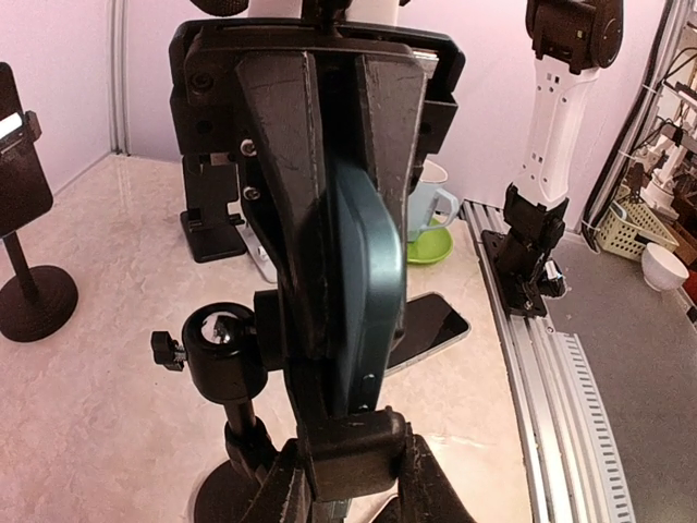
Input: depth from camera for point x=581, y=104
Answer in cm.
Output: approx. 35.3 centimeters
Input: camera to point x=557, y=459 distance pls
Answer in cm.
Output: approx. 32.1 centimeters
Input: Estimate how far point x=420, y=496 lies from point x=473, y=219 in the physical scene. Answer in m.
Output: approx. 0.670 meters
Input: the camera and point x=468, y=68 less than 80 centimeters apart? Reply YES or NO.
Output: YES
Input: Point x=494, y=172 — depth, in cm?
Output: approx. 70.6 centimeters
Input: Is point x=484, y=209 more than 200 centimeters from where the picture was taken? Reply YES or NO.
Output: NO
